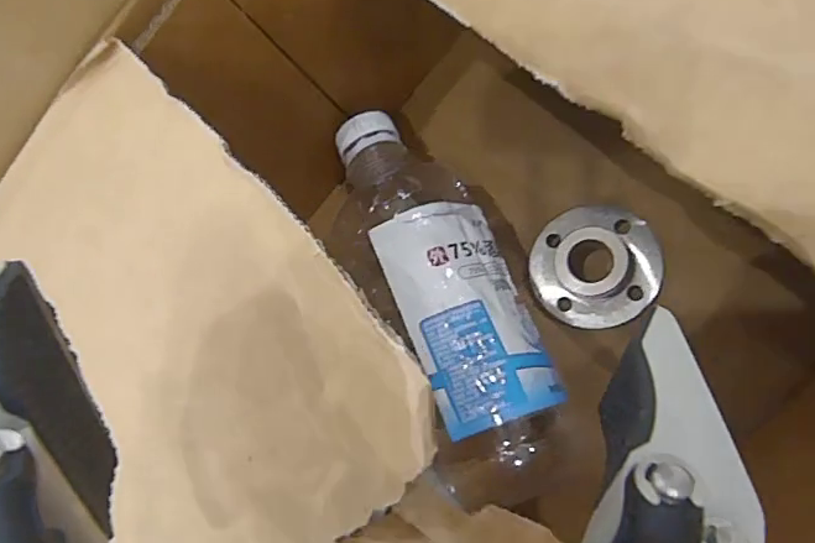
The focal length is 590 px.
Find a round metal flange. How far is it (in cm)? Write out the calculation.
Location: (597, 265)
Endpoints: (529, 269), (663, 269)
Apparent span = 663 - 529 = 134 px
Real span ~ 5.7 cm
Distance from the camera = focal length * real span / apparent span = 590 * 5.7 / 134 = 25.1 cm
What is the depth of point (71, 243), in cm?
18.7
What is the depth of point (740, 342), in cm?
24.6
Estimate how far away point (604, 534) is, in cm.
8.2
